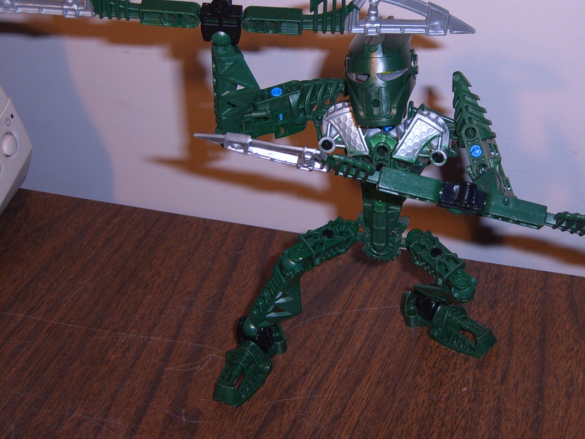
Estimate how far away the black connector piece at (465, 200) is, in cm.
42.1
